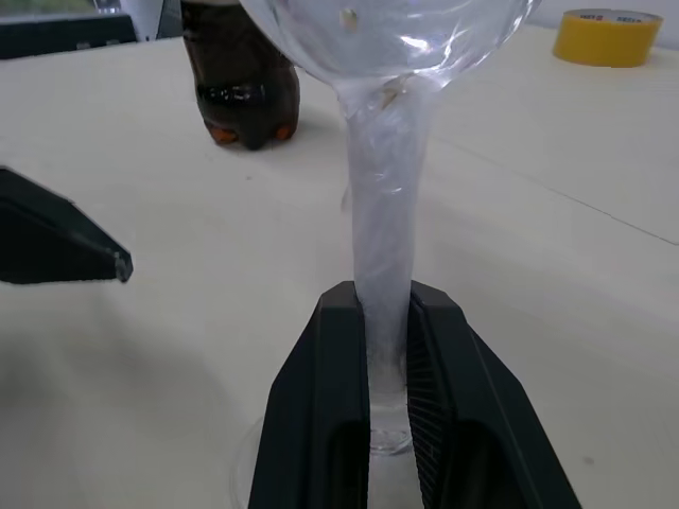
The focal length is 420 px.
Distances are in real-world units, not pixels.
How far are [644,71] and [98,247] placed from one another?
0.514 meters

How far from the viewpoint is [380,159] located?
0.072 meters

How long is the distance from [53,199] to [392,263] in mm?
88

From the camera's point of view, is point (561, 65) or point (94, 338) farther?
point (561, 65)

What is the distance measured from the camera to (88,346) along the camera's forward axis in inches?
5.97

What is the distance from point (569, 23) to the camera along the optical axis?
0.423 metres

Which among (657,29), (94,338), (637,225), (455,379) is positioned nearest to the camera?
(455,379)

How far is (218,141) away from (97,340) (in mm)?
160

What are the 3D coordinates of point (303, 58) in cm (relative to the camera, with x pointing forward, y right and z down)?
(8.6, -0.6, -4.0)

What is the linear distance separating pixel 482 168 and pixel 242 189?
14.5cm

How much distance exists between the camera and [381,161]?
0.235 ft

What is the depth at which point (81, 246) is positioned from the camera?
3.85 inches

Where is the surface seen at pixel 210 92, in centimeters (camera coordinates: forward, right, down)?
(24.4, -7.3, -9.4)

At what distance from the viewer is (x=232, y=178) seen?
0.252 m

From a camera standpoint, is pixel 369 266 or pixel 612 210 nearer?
pixel 369 266

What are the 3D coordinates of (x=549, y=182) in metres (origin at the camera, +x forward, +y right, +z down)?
(0.242, 0.124, -0.041)

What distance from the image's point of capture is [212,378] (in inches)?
5.56

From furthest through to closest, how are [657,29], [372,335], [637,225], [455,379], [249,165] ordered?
[657,29], [249,165], [637,225], [372,335], [455,379]

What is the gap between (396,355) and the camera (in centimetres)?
8.4

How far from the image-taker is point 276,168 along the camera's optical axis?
10.32 inches

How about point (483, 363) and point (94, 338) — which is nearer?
point (483, 363)

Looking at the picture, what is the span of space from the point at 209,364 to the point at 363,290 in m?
0.087
